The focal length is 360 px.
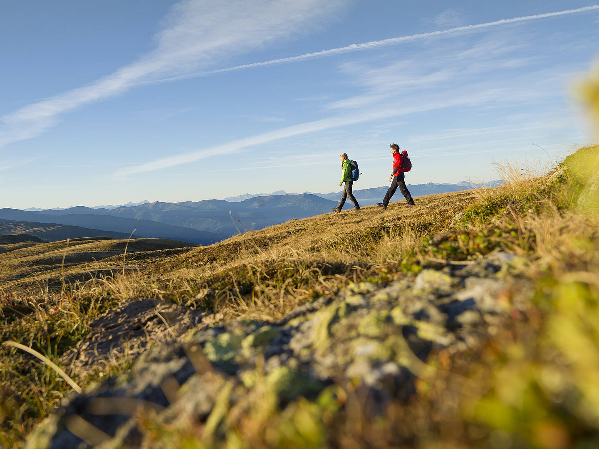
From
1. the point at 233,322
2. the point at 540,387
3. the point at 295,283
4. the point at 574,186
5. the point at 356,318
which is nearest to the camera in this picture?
the point at 540,387

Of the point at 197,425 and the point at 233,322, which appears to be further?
the point at 233,322

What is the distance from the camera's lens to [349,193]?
20.1 metres

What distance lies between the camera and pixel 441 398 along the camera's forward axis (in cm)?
141

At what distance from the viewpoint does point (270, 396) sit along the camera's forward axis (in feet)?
5.13

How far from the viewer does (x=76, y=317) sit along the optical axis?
4.75 metres

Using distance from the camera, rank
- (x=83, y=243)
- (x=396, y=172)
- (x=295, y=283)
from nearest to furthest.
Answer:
(x=295, y=283) → (x=396, y=172) → (x=83, y=243)

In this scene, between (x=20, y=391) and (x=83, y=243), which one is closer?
(x=20, y=391)

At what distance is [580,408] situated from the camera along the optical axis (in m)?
1.13

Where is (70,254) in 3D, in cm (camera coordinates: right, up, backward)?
(-1418, -188, -2137)

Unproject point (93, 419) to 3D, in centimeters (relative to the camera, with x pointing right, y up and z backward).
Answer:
(-108, -103, -183)

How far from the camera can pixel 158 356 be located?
7.66ft

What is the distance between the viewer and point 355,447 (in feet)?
4.02

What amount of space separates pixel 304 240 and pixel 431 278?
11.4 metres

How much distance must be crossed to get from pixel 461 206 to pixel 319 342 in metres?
11.5

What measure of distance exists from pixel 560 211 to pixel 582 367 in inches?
202

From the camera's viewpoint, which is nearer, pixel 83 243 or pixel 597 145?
pixel 597 145

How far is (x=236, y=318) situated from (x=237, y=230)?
3.75 metres

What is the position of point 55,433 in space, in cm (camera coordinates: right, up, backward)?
(-125, -107, -177)

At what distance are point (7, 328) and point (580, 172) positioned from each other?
949cm

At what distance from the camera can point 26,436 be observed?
102 inches

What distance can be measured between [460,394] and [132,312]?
4616mm

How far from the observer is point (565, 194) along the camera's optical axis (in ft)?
19.9
